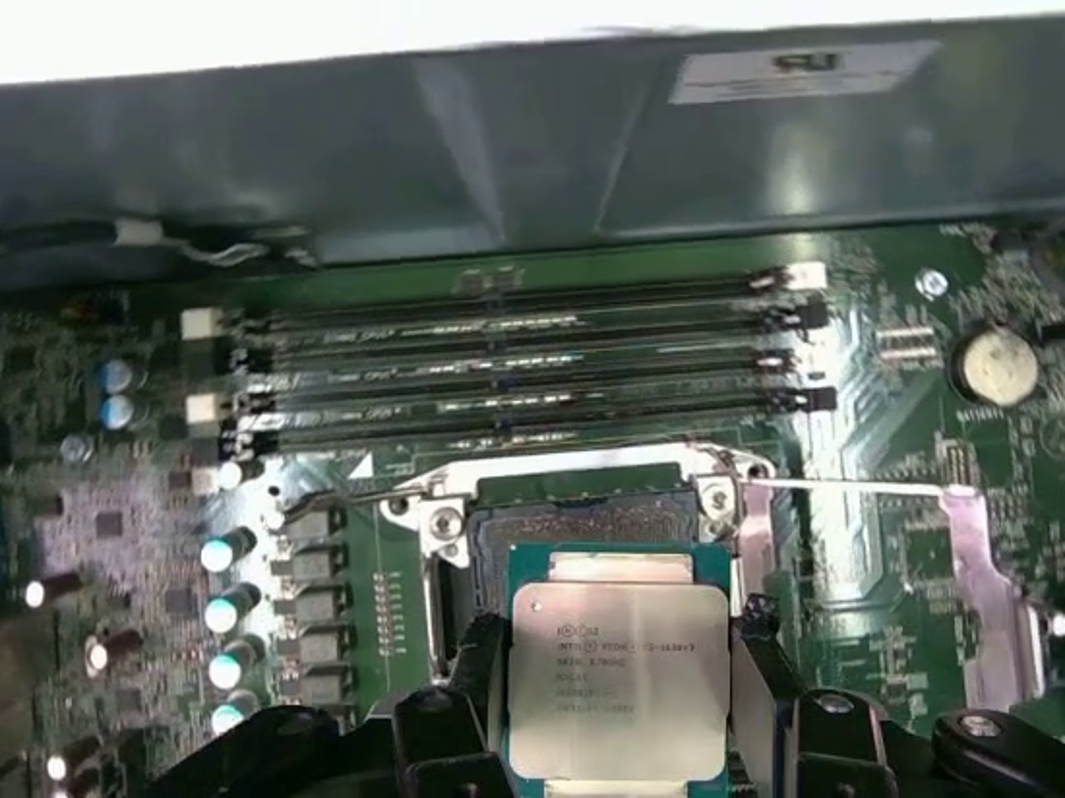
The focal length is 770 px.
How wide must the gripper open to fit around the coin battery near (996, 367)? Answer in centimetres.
2.3 cm

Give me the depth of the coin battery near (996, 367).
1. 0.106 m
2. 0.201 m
2. 0.201 m

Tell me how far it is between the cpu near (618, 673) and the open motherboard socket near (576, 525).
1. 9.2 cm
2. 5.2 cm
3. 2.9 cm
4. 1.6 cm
2. 5.2 cm

